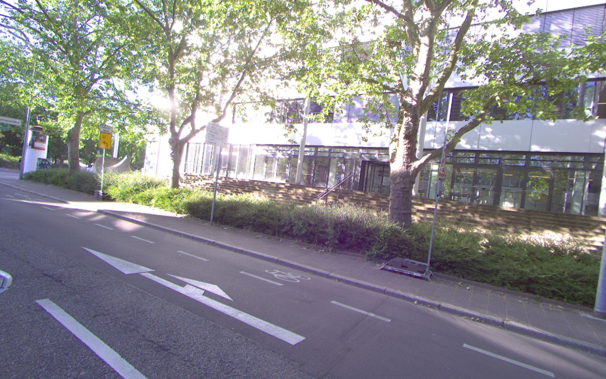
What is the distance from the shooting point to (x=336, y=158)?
23586 mm

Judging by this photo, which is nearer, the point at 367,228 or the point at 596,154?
the point at 367,228

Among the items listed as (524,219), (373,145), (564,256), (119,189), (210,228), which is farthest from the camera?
(373,145)

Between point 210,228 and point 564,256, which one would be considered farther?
point 210,228

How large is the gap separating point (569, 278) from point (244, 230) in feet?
28.6

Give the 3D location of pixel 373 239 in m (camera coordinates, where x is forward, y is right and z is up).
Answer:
(8.32, 1.84, -1.07)

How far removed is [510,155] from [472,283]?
18377 millimetres

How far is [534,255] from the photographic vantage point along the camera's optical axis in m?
7.52

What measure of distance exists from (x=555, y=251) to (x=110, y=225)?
12.1 metres

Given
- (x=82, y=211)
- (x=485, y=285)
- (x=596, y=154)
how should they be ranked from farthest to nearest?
(x=596, y=154) > (x=82, y=211) > (x=485, y=285)

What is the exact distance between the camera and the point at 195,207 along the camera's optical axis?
12.2 m

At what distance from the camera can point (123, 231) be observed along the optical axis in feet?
28.4

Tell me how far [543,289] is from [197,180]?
22116 millimetres

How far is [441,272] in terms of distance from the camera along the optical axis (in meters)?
7.55

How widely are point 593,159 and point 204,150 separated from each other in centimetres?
3084

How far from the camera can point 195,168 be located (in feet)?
112

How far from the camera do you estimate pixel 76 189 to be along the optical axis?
17333 millimetres

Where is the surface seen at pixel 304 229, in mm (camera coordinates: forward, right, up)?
(9401, 13, -924)

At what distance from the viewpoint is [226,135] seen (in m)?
11.3

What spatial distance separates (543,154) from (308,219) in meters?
15.2

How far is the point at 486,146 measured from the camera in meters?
18.3

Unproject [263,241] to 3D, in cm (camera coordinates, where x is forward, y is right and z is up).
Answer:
(953, -126, -127)

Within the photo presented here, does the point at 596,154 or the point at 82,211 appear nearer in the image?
the point at 82,211
